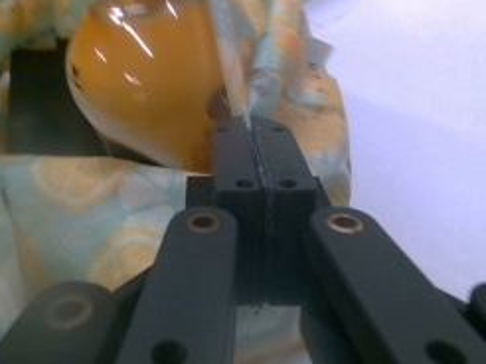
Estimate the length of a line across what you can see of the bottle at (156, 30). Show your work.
Actual size ≈ 3.3 cm
Edges: (76, 30), (212, 30)
Apparent size = 212 − 76 = 136 px
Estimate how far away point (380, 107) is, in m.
0.280
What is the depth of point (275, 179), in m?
0.083
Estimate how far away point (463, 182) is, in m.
0.228
